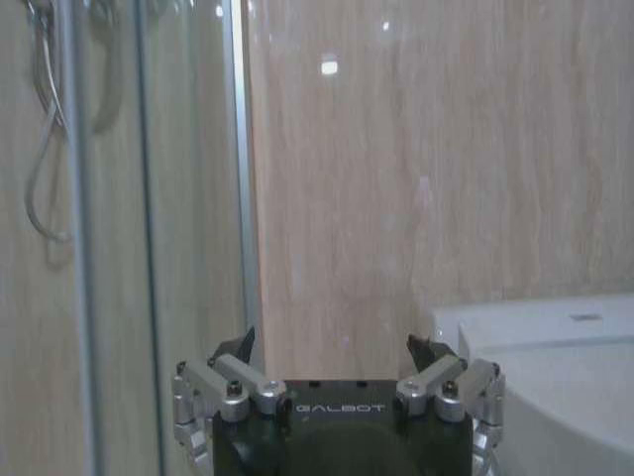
Camera distance of point (335,233)? (Unit: cm) Reply in plain English.
Answer: Close to 69.5 cm.
What's the depth to point (435,158)? (Unit: cm) Reply in plain English.
Answer: Maybe 69.1 cm.
From this vantage point, how far off is point (60,258)? (Unit: cm) Reply in plain English.
Answer: Approximately 74.1 cm.
What's the depth of point (264,198) in this frame? (Unit: cm) Reply in plain English.
Answer: Looks like 71.0 cm.
